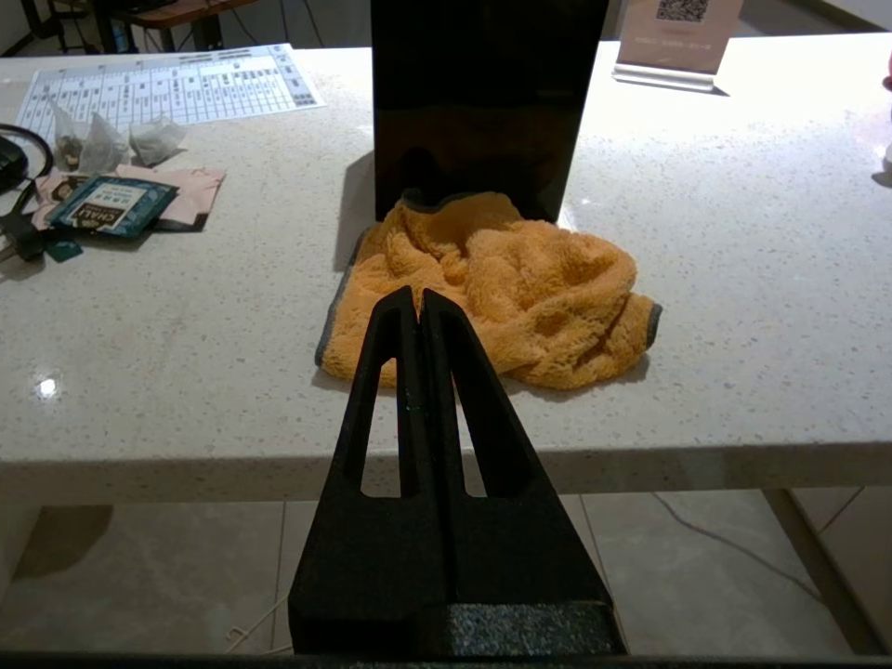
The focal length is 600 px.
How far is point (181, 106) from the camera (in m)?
0.620
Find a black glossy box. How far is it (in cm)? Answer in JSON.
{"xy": [485, 103], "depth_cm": 38.0}
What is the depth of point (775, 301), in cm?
37.0
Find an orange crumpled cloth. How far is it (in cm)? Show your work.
Pixel: (504, 282)
Edges: (341, 282), (646, 296)
Size in pixels = √((646 - 341)² + (296 - 282)²) = 305 px
Real size ≈ 17.7 cm
Depth = focal length · real size / size in pixels = 600 · 17.7 / 305 = 34.8 cm
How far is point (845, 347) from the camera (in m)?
0.338
